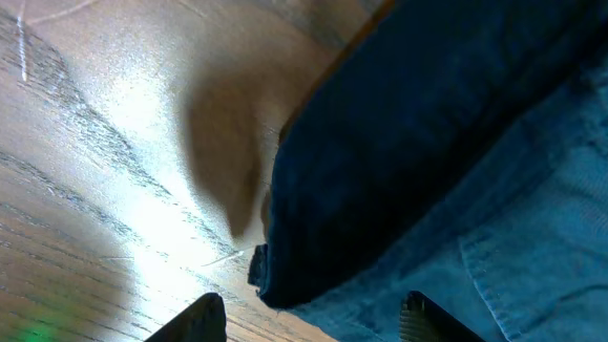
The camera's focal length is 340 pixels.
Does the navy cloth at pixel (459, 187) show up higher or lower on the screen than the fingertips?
higher
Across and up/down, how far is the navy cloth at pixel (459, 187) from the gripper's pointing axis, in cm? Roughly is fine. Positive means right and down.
4, -3
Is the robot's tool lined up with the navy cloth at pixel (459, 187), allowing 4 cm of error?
no
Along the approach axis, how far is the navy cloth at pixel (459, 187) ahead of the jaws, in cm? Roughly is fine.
2
